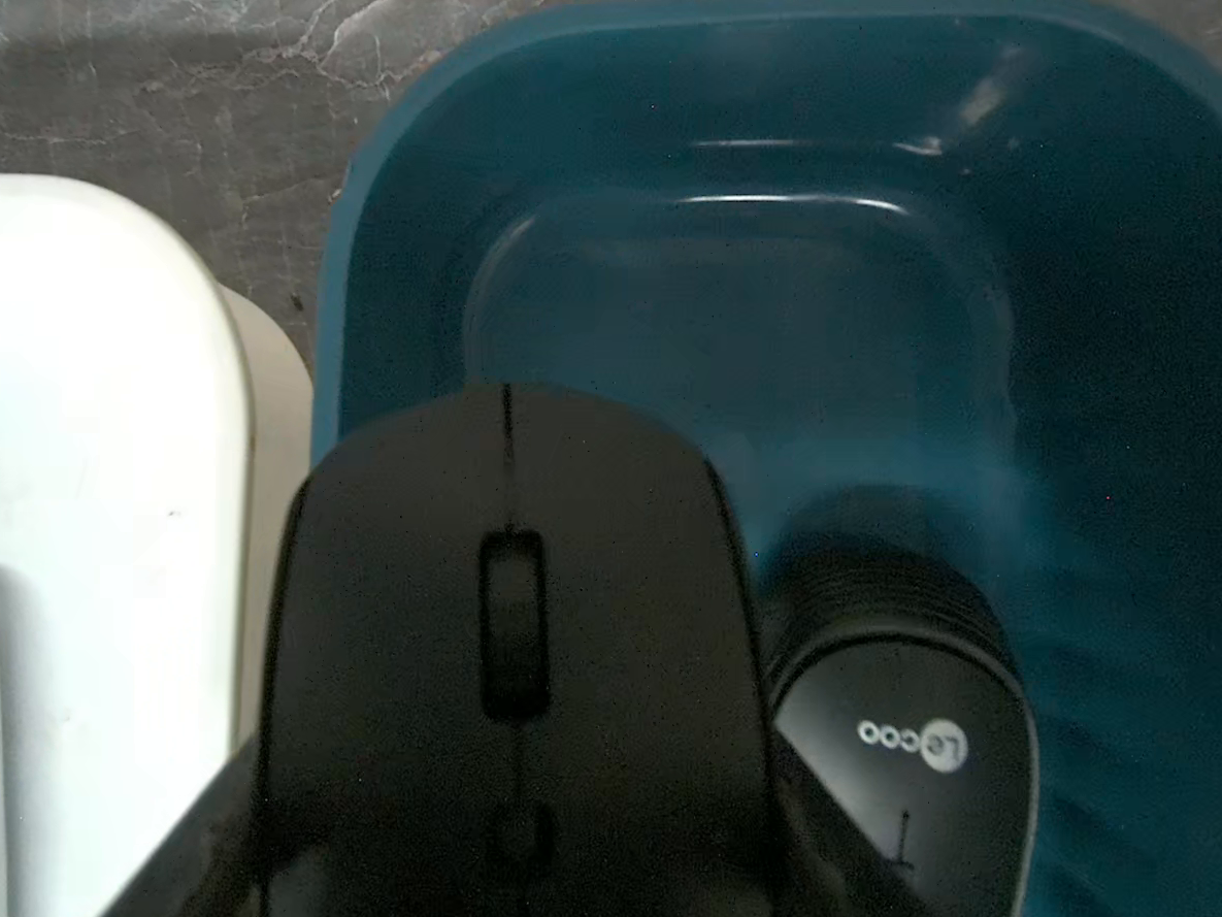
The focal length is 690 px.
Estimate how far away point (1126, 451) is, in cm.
13.8
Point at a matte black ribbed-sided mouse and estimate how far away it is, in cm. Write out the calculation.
Location: (517, 808)
Edges: (266, 682), (760, 680)
Size in pixels = sqrt((760 - 266)^2 + (682 - 680)^2) = 494 px
Physical size ≈ 5.6 cm
Distance = focal length * physical size / size in pixels = 690 * 5.6 / 494 = 7.8 cm
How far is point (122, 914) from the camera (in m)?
0.068
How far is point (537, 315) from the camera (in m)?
0.183
